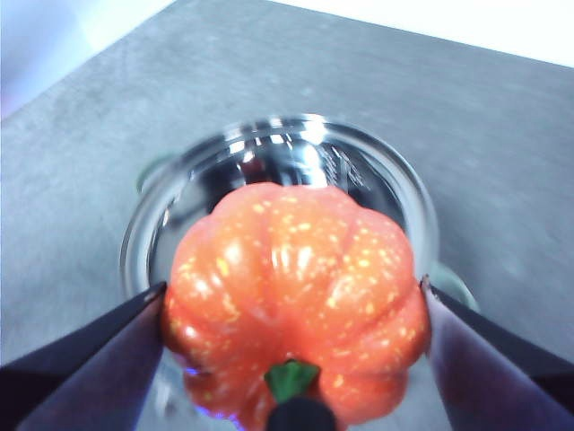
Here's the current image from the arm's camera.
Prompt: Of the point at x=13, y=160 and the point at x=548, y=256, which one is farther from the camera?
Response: The point at x=13, y=160

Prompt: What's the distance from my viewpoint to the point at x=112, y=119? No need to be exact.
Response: Around 65 cm

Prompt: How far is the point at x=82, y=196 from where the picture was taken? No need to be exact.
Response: Around 55 cm

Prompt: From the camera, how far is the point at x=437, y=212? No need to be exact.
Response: Around 45 cm

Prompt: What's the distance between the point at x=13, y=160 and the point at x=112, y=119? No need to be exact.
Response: Around 16 cm

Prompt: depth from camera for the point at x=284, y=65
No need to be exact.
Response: Around 67 cm

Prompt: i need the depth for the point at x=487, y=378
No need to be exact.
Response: Around 10 cm

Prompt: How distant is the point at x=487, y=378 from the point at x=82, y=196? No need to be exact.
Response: Around 57 cm

